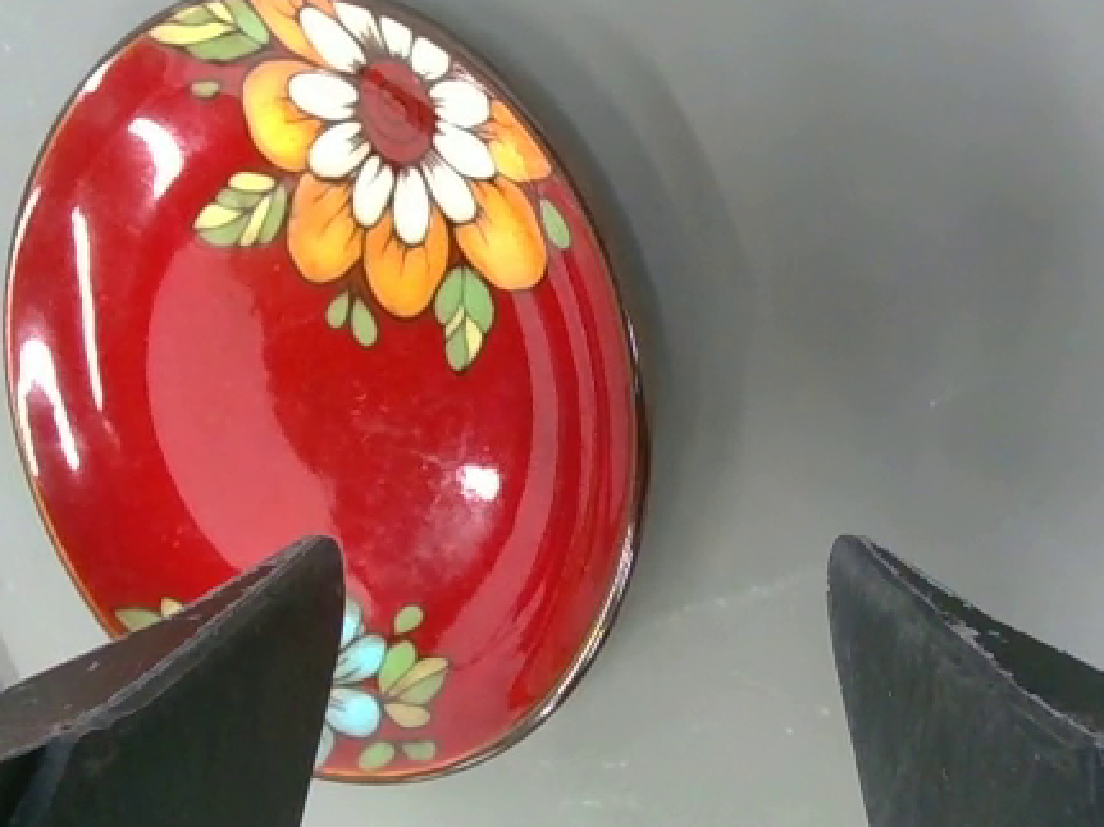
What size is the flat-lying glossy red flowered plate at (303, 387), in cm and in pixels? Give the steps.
Actual size ≈ 15.7 cm
Opposite edges: (194, 0), (450, 768)
Apparent size = sqrt((450 - 194)^2 + (768 - 0)^2) = 810 px
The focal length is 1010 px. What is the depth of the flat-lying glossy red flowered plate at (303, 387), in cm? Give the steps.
Depth = focal length * actual size / apparent size = 1010 * 15.7 / 810 = 19.6 cm
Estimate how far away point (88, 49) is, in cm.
22.6
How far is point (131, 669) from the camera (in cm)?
9.3
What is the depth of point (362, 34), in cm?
17.8
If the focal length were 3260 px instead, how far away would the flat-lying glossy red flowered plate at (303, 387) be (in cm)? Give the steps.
Depth = focal length * actual size / apparent size = 3260 * 15.7 / 810 = 63.2 cm
